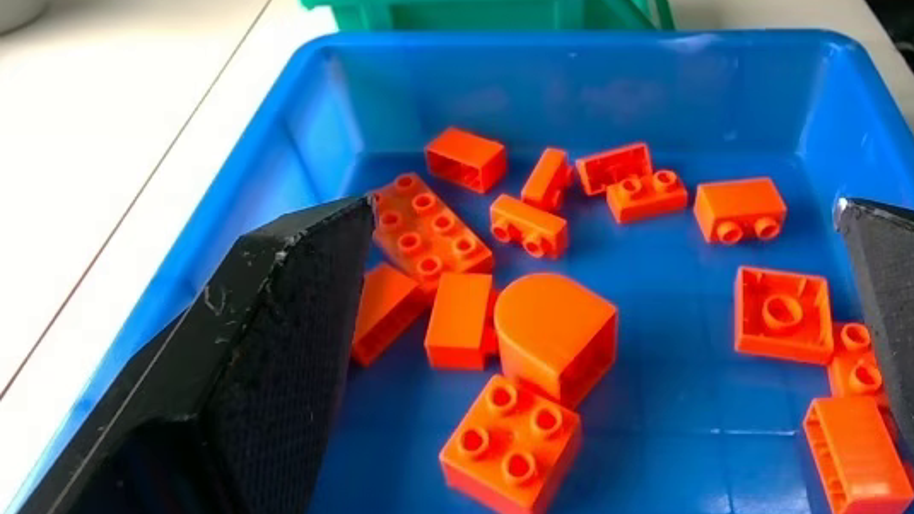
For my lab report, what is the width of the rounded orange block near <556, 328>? 43 mm
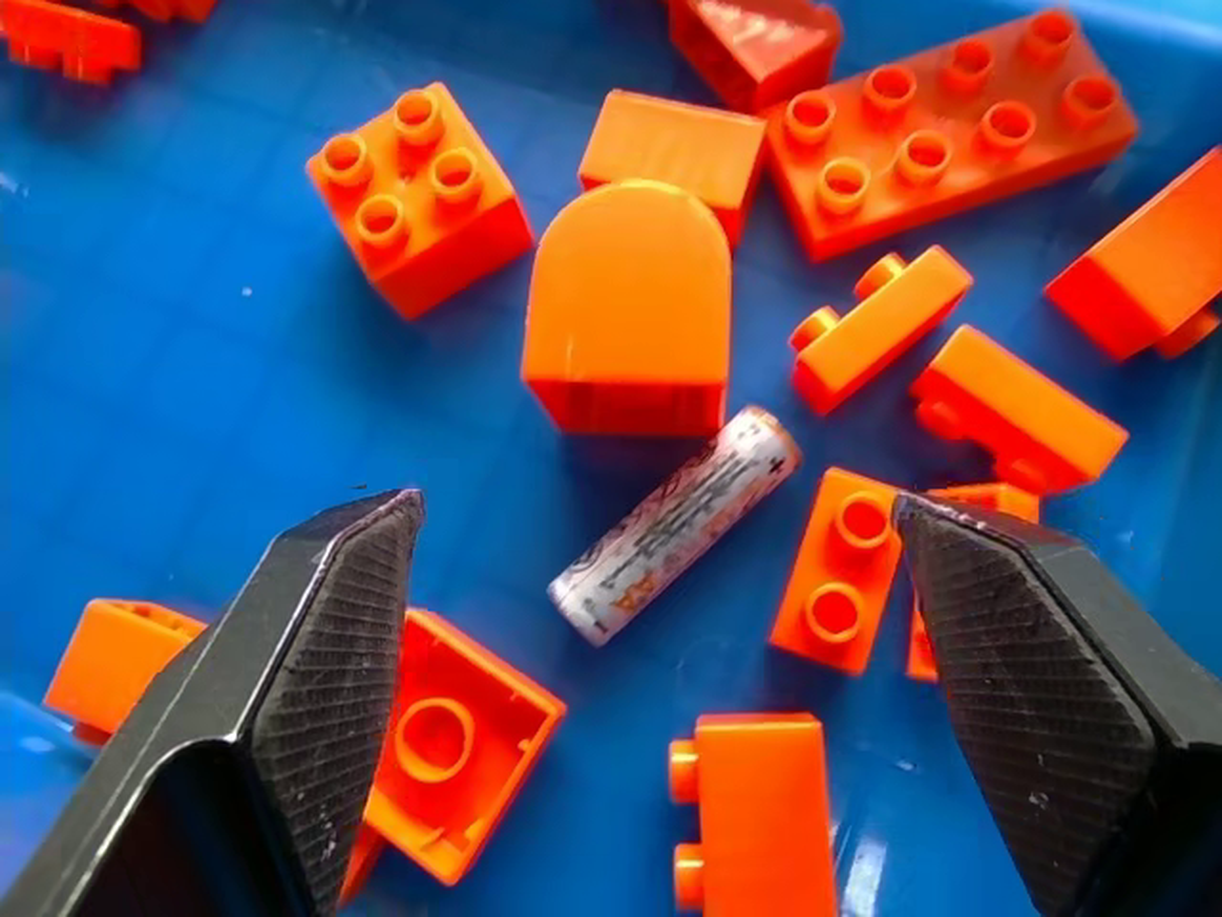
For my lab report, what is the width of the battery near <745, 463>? 13 mm
